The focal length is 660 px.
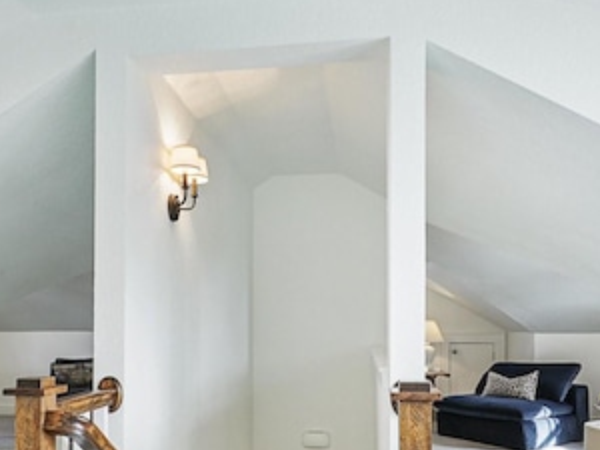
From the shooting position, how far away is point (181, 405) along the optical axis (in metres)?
3.26

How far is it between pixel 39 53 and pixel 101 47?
0.25 m

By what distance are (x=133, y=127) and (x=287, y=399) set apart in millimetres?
3286

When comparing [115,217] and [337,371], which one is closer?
[115,217]

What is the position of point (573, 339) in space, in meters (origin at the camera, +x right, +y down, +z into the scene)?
(3.12, 1.33, 7.61)

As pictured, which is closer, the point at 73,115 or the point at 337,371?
the point at 73,115

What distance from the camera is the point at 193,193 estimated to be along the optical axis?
3397 millimetres

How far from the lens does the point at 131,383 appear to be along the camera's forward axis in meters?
2.52

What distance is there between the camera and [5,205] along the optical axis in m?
3.24

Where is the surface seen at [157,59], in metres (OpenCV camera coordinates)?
(-0.56, -0.63, 2.70)

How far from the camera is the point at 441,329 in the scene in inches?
337

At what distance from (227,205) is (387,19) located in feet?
7.59

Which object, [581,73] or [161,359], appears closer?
[581,73]

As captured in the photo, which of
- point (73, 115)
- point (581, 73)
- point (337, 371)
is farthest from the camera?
point (337, 371)

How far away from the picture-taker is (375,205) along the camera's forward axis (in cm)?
555

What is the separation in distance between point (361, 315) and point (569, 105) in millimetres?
3245

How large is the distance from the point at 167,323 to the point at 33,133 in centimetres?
102

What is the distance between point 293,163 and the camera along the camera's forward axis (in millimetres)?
5293

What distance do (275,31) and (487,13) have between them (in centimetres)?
76

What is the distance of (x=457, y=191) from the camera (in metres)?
3.83

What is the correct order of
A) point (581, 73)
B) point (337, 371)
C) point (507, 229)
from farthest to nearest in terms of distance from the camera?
point (337, 371) > point (507, 229) > point (581, 73)

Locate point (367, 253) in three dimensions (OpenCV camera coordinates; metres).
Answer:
(0.54, 0.25, 5.48)

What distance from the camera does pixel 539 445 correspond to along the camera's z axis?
236 inches
